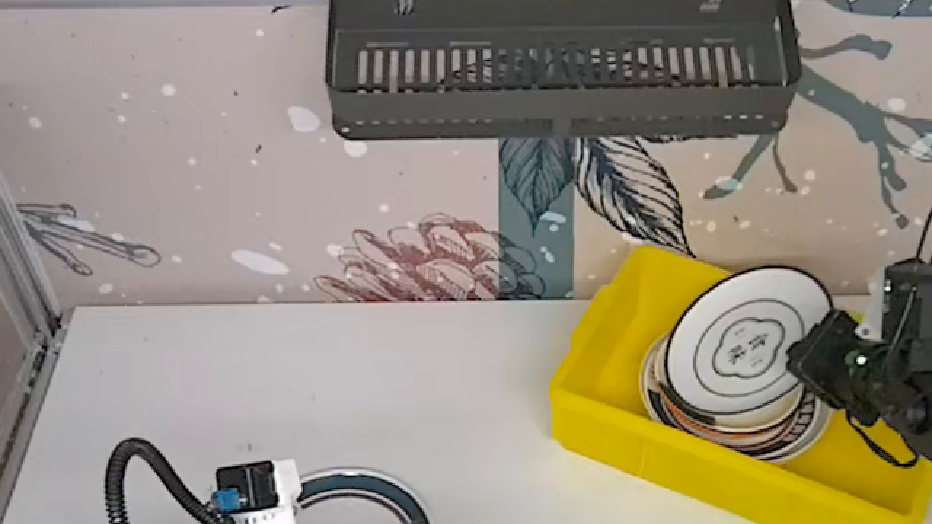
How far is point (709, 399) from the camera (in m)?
1.08
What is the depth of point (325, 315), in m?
1.27
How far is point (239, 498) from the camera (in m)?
0.68
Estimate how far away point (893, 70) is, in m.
1.07
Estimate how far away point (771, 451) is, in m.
1.05
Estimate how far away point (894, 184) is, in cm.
118.1
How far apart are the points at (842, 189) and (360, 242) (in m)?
0.55
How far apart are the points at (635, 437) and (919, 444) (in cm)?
30.1
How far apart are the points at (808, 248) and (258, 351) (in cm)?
64.4
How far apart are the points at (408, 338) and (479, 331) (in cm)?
8.6
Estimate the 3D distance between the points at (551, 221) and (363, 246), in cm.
22.1
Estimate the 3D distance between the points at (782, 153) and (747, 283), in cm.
15.9
